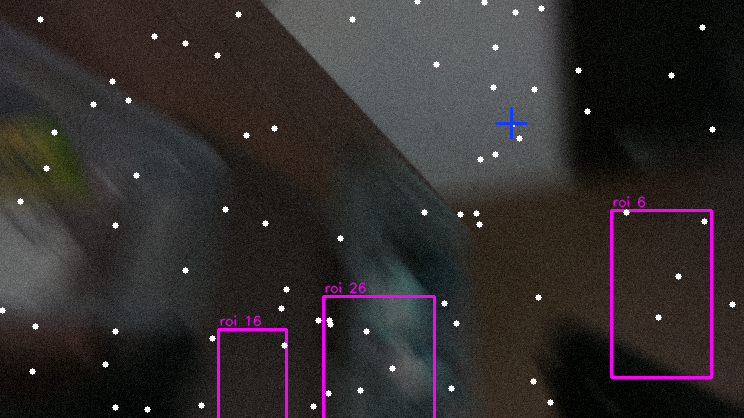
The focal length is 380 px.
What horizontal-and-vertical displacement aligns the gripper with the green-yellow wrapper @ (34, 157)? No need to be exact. 8 in left and 0 in up
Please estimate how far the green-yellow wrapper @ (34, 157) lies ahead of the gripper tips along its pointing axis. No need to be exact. 6 in
